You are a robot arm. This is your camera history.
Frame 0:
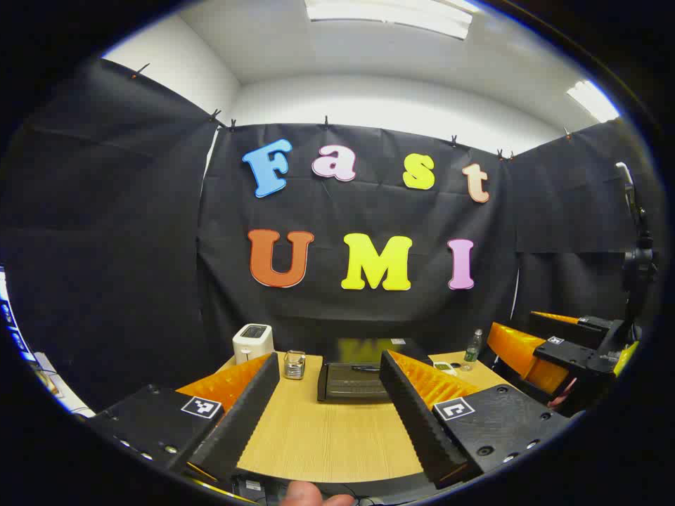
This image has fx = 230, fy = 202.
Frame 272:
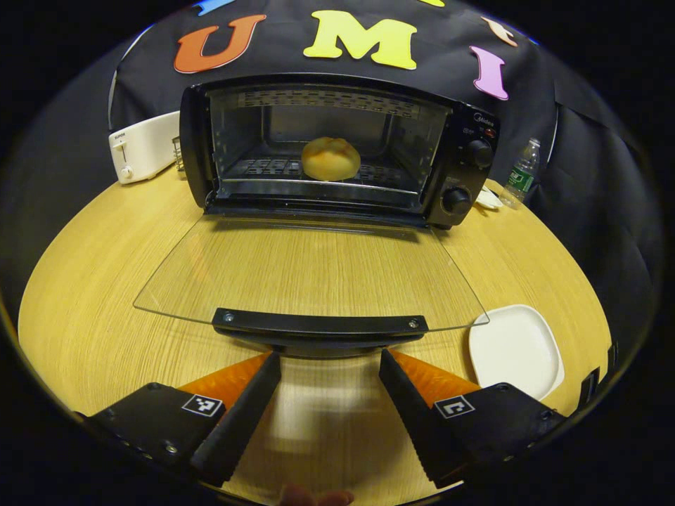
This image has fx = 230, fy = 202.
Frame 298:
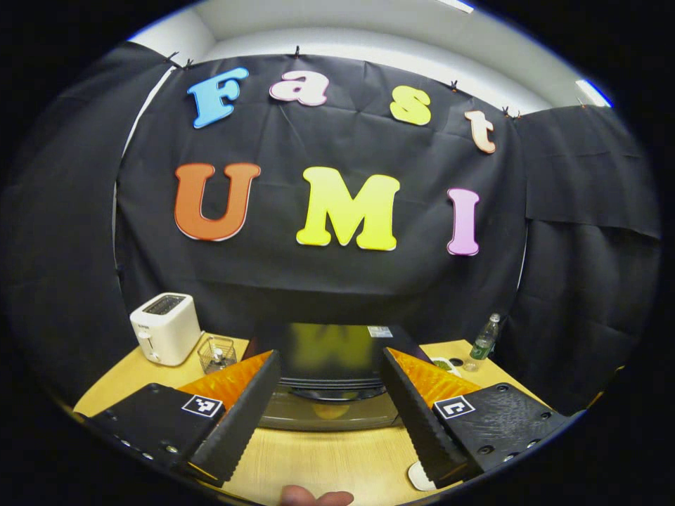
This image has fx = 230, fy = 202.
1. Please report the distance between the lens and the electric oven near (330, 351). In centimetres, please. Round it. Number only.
31
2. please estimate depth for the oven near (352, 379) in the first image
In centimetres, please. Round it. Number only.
50
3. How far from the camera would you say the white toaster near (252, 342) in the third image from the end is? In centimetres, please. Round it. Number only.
64
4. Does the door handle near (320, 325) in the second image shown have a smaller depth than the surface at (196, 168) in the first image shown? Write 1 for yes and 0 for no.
1
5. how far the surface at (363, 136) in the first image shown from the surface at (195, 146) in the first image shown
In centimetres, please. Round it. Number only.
81
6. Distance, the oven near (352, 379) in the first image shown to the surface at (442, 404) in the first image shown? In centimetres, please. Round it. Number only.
53
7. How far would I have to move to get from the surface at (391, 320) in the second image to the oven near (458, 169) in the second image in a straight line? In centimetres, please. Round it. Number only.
17
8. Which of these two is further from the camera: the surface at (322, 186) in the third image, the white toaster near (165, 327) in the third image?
surface at (322, 186) in the third image
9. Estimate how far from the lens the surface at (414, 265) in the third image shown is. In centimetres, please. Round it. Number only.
71
